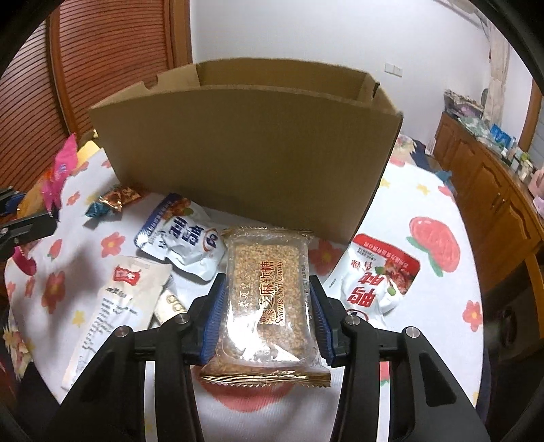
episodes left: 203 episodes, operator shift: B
Distance of the red-white packet at column 381, row 279 relative to the white-blue packet at column 184, row 235 in millimeters? Reply in plain English. Answer: The segment joining the white-blue packet at column 184, row 235 and the red-white packet at column 381, row 279 has a length of 163 mm.
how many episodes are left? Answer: 203 episodes
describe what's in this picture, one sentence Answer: A black gripper is around a clear packet with brown round contents, on a floral-covered table with other small packets and a large brown cardboard box.
i need the depth for the red-white packet at column 381, row 279
In millimeters, please. Reply in plain English. Answer: The distance from the camera to the red-white packet at column 381, row 279 is 141 mm.
What depth would a depth sensor at the camera report for the point at column 119, row 197 in millimeters? Reply in plain English. Answer: Looking through the camera, the point at column 119, row 197 is about 202 mm away.
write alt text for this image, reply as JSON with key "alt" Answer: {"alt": "Robot gripper at a table with a floral cloth, several snack-like packets and a big cardboard box"}
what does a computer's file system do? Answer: It organizes how files are stored and found on a drive.
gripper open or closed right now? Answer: It's open, with its fingers apart on either side of a clear packet.
